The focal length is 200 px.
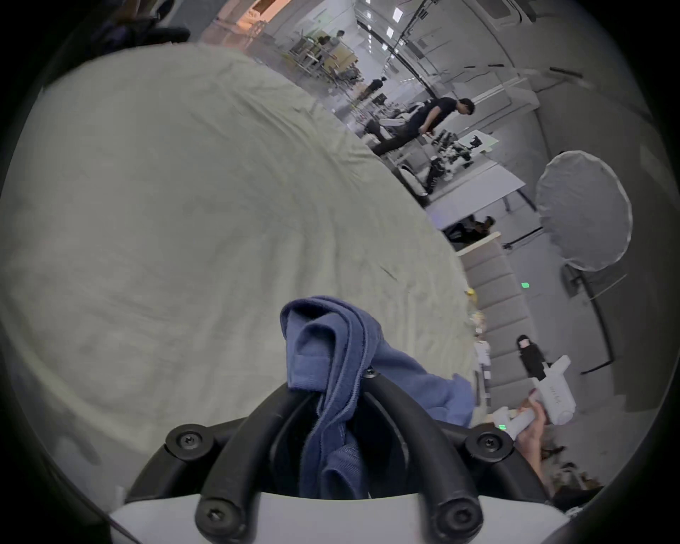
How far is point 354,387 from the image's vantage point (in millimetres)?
78

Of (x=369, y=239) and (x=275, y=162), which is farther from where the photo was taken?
(x=369, y=239)

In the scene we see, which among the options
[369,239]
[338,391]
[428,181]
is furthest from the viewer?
[428,181]

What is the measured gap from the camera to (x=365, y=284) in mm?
377

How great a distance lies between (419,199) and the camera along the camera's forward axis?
264.2 centimetres

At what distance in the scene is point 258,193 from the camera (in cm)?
27.7

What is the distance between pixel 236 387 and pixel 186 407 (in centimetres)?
5.6

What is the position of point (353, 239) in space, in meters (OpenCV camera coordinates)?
(0.027, -0.069, 0.411)

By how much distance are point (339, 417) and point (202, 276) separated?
19.1 cm

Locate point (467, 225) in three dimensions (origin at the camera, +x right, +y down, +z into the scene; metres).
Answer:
(2.847, -1.060, 3.859)

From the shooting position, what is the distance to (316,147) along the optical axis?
48.1cm

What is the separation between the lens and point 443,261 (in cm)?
94.6

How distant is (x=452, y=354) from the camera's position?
1.896 ft

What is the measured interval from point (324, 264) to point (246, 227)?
0.133 meters

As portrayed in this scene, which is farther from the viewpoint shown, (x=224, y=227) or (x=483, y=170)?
(x=483, y=170)

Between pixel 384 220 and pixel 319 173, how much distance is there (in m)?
0.244

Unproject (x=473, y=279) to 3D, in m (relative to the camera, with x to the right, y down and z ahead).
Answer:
(0.907, 0.049, 1.186)

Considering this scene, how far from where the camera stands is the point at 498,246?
1127 millimetres

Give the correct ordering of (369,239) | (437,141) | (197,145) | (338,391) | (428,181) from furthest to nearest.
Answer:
(428,181) → (437,141) → (369,239) → (197,145) → (338,391)

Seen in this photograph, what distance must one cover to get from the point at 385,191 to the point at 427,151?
3.652m

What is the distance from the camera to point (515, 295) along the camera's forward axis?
90.1 centimetres

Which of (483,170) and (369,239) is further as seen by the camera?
(483,170)

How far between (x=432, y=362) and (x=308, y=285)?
399 millimetres
